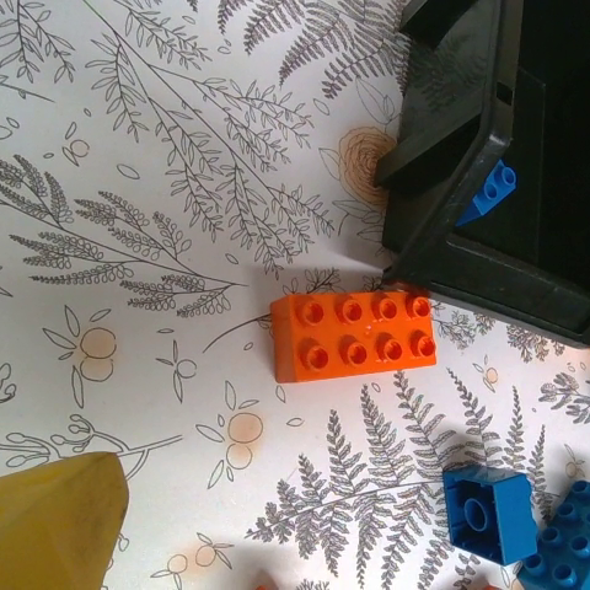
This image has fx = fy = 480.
Sweeping a vertical line from the image's left edge toward its right, would it reach the blue brick at (x=492, y=525) before the red-orange brick at (x=328, y=334)?
no
Sweeping a sheet leftward across the whole view, which ends up covered last: the blue brick at (x=492, y=525) or the red-orange brick at (x=328, y=334)?
the red-orange brick
